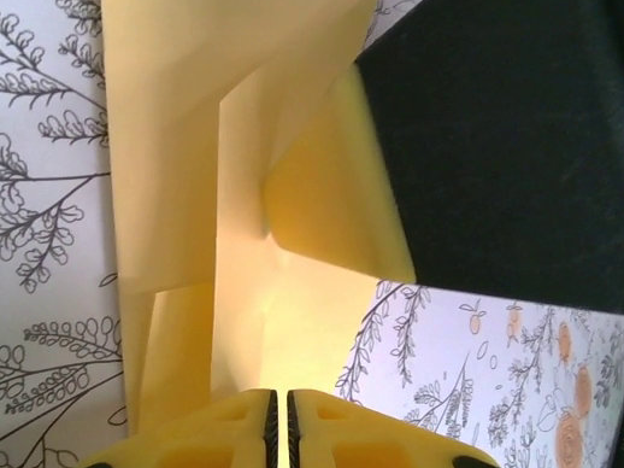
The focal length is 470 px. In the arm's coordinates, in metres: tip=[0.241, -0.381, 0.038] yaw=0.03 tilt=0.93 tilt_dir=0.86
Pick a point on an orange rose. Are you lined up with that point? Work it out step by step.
Orange rose: pixel (567, 430)
Where the gripper would land, going straight down: (220, 398)
Offset right in the picture ≈ 0.230 m
Offset up in the picture ≈ -0.041 m
Picture right, in the arm's axes = (cos(yaw), sin(yaw)) = (cos(0.03), sin(0.03)) = (1.000, 0.030)
Picture up, in the arm's axes = (-sin(yaw), cos(yaw)) = (-0.030, 1.000)
Move = offset right * picture right + offset up * picture up = 0.230 * (1.000, 0.030) + (-0.041) * (-0.030, 1.000) = (0.231, -0.034) m
Target = tip + move = (0.241, -0.381) + (0.231, -0.034) = (0.472, -0.415) m
Length of the move = sqrt(0.231^2 + (-0.034)^2) = 0.233 m
Lined up (within 0.02 m)? 0.233 >= 0.02, so no
